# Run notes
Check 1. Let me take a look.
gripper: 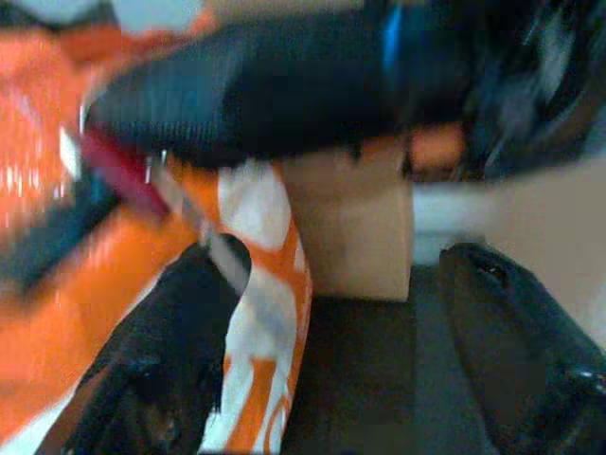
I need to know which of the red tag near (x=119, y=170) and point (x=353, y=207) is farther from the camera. point (x=353, y=207)
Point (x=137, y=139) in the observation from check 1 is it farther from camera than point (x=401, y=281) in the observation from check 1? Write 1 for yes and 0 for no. 0
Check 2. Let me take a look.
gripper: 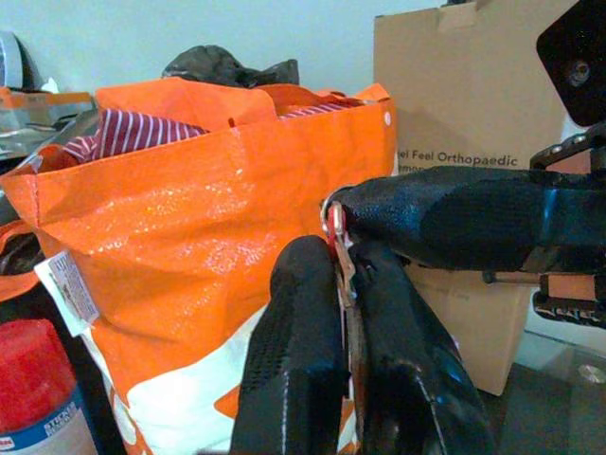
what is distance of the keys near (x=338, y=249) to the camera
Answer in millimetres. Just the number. 94
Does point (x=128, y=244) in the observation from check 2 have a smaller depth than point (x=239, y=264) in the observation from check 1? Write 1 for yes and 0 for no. 0
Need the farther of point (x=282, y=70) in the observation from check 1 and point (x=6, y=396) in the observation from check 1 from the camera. point (x=6, y=396) in the observation from check 1
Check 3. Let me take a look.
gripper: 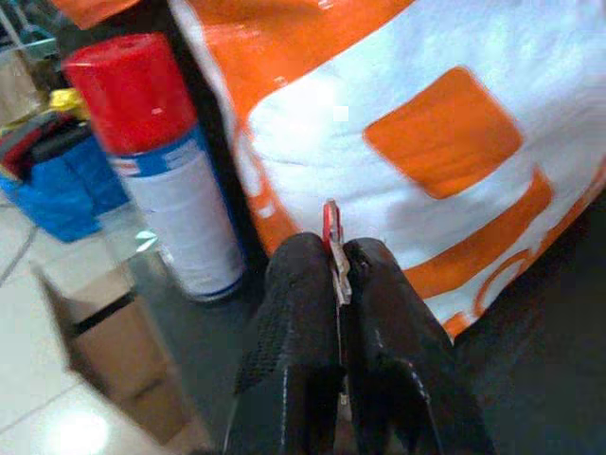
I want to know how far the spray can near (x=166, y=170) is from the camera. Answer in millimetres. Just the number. 240
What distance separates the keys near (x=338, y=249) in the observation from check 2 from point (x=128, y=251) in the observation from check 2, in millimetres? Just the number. 177
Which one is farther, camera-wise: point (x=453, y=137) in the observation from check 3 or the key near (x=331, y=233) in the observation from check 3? point (x=453, y=137) in the observation from check 3
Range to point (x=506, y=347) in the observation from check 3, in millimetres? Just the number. 262
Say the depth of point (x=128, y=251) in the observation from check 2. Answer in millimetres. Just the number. 229
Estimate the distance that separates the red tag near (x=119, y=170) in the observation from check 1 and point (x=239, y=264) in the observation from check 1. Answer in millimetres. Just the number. 37
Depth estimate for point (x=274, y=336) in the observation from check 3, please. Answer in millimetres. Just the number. 61
